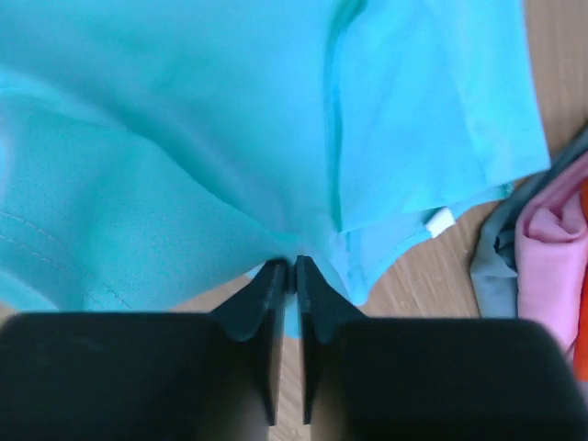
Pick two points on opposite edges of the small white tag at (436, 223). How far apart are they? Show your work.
Physical size ≈ 2.4 cm
Endpoints: (428, 230), (452, 213)
Size in the image = sqrt((452 - 428)^2 + (230 - 213)^2) = 29 px
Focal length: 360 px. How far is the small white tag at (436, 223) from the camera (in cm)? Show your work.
Distance from the camera = focal length * physical size / size in the image = 360 * 2.4 / 29 = 29.8 cm
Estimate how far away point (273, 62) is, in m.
0.206
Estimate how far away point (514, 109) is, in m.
0.285
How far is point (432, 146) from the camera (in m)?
0.276
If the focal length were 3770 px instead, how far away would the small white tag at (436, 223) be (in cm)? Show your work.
Distance from the camera = focal length * physical size / size in the image = 3770 * 2.4 / 29 = 312.0 cm
